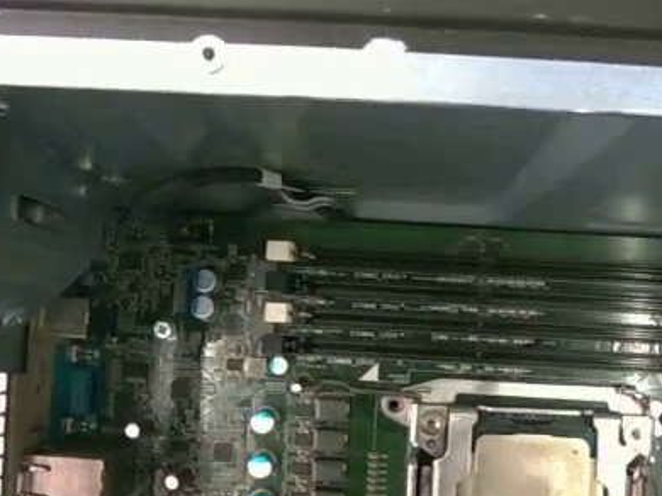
Which is nearer to the camera, would you say: point (606, 7) or point (92, 459)? Return JSON.
=> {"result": "point (606, 7)"}
Less than 400 mm between the lens and point (348, 471)? Return JSON.
=> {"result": true}
Point (119, 21) is how far from the camera (mm)? Return JSON.
=> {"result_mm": 92}
How far off is point (119, 389) from point (284, 301) (mm)? Return JSON.
=> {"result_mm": 67}
Along the viewing direction, how far away is point (48, 476) (mm)? Return JSON.
=> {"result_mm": 204}
What is the Euclidean distance between point (48, 476) and point (348, 471) (mm)? Return JSON.
=> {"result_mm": 96}
Work out how far point (119, 389) is from the camera's viewpoint. [mm] Return JSON.
=> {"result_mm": 235}
Depth reading at point (284, 301) (mm)? Return JSON.
=> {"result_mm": 227}
